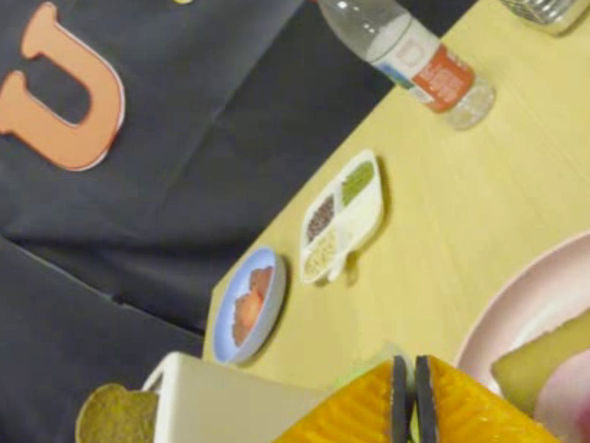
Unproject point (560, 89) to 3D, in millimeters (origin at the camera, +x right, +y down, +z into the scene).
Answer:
(224, -127, 333)

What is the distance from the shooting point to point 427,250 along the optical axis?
0.395 metres

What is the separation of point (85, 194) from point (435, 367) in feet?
3.077

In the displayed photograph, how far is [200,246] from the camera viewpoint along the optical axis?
99.4cm

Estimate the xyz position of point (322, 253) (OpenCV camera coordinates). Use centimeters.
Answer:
(3.1, 4.4, 54.7)

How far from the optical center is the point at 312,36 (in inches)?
28.35

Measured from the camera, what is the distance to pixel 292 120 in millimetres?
819

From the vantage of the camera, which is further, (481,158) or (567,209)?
(481,158)

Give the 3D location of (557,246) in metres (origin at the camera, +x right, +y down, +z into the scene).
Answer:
(0.146, 0.020, 0.232)

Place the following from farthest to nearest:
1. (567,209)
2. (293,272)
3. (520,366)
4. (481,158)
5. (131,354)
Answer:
(131,354) → (293,272) → (481,158) → (567,209) → (520,366)

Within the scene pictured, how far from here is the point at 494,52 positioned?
0.457 m

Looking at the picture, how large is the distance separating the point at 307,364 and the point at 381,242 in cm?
17.1

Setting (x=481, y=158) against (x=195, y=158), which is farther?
(x=195, y=158)

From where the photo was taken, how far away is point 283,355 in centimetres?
52.8

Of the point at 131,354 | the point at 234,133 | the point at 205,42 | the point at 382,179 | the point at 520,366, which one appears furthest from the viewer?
the point at 131,354

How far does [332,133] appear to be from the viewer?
835 mm

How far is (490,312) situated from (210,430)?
200 mm

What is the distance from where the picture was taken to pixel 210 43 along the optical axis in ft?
2.408

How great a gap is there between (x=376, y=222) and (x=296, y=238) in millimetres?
212

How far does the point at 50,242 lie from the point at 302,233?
67.4cm

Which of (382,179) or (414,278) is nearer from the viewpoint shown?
(414,278)

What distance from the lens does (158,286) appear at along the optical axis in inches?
41.48

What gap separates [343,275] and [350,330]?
0.083m
